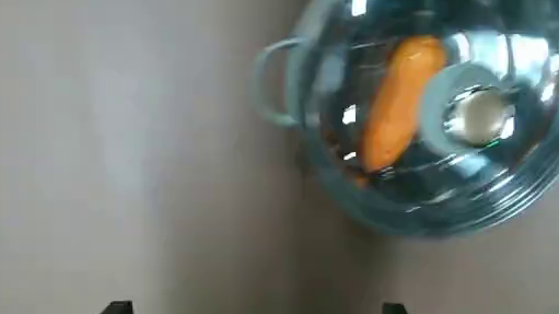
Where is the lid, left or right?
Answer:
right
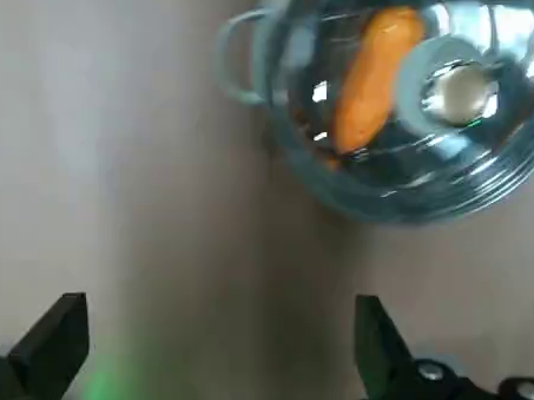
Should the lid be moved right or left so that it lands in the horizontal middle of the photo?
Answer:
left
